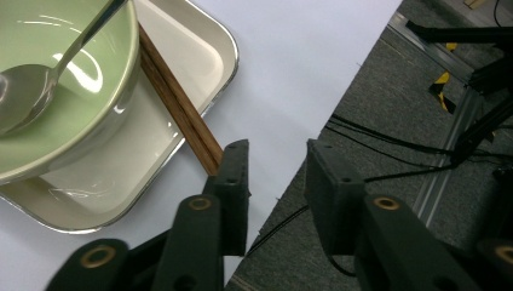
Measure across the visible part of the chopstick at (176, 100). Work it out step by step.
Physical span ≈ 1.5 cm
Edge pixels: (165, 107), (186, 94)
Span in the image = sqrt((186 - 165)^2 + (107 - 94)^2) = 25 px
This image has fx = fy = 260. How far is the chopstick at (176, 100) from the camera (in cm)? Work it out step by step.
Depth = focal length * physical span / span in the image = 260 * 1.5 / 25 = 15.6 cm
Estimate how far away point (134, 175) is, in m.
0.157
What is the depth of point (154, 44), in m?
0.175
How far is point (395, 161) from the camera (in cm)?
89.9
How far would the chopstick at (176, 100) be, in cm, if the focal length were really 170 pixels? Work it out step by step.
Depth = focal length * physical span / span in the image = 170 * 1.5 / 25 = 10.2 cm
